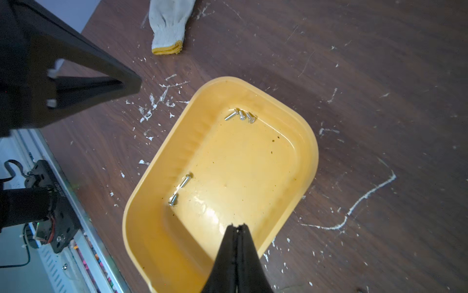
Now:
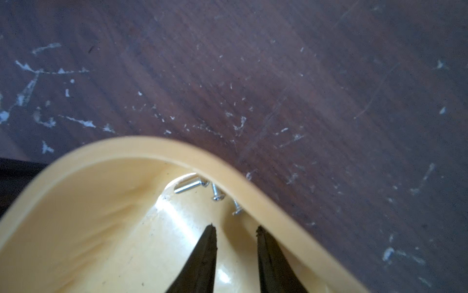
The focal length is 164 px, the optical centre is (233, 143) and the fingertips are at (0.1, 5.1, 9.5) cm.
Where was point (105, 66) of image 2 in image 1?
[194, 78]
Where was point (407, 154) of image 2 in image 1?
[323, 86]
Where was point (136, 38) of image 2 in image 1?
[205, 65]
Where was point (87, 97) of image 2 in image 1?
[187, 92]
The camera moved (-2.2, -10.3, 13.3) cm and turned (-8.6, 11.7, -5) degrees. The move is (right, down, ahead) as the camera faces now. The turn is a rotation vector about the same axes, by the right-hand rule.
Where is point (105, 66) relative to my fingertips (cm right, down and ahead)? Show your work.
Same point in image 1: (194, 78)
Lens distortion: small
Without the rotation = (194, 78) rotated by (8.6, -11.7, 5) degrees = (159, 36)
Disparity in x = 159 - 105 = 54 px
Pixels from centre = 159 - 233 = -74 px
Depth = (focal length * move right - pixels from centre * move ahead) / disparity = (164 * (-2.2) - (-74) * 13.3) / 54 = (-360.8 - (-984.2)) / 54 = 623.4 / 54 = 11.5 cm
Right of the camera ~ -9.0 cm
Down from the camera ~ -5.1 cm
From the fingertips = (right, down, depth) - fingertips = (-9.0, -5.1, 11.5) - (0.1, 5.1, 9.5) = (-9.1, -10.2, 2.0) cm
If I closed now, would that point be between the fingertips? no
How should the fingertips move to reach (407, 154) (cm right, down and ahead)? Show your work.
Same point in image 1: (323, 86)
Lens distortion: small
Without the rotation = (323, 86) rotated by (8.6, -11.7, 5) degrees = (293, 70)
Disparity in x = 293 - 407 = -114 px
Pixels from centre = 293 - 233 = 60 px
Depth = (focal length * move right - pixels from centre * move ahead) / disparity = (164 * (-2.2) - 60 * 13.3) / (-114) = (-360.8 - 798) / (-114) = -1158.8 / (-114) = 10.2 cm
Right of the camera = (x - centre x) * depth / focal length = (407 - 233) * 10.2 / 164 = 10.8 cm
Down from the camera = (y - centre y) * depth / focal length = (154 - 143) * 10.2 / 164 = 0.7 cm
From the fingertips = (right, down, depth) - fingertips = (10.8, 0.7, 10.2) - (0.1, 5.1, 9.5) = (10.7, -4.4, 0.7) cm
If I closed now, would that point be between the fingertips? no
